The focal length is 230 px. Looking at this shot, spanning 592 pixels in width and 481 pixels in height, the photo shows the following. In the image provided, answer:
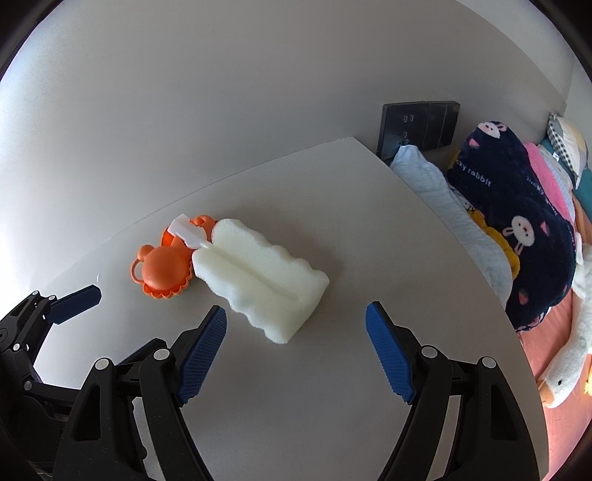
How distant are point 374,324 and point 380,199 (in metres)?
0.121

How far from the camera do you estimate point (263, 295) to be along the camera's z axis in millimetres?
124

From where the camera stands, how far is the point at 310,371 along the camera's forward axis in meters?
0.124

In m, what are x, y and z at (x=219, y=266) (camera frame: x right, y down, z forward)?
(-0.046, 0.011, 0.132)

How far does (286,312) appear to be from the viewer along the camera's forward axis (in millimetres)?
123

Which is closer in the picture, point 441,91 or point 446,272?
point 446,272

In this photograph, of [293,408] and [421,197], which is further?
[421,197]

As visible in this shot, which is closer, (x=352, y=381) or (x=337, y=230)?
(x=352, y=381)

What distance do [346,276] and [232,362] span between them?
97 mm

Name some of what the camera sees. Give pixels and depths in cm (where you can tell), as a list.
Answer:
- orange plastic toy [165,272]: 14.1 cm
- navy rabbit-print blanket [518,229]
- grey table [333,407]: 11.0 cm
- white plush duck [577,333]

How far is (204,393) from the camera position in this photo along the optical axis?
0.119m

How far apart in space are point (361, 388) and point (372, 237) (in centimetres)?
10.9

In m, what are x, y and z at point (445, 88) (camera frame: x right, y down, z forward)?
(0.219, -0.234, 0.214)

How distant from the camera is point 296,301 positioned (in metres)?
0.128

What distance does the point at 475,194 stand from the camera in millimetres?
257

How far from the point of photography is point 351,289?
0.149 meters

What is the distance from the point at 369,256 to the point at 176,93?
0.200 meters

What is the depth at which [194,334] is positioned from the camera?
3.42 inches
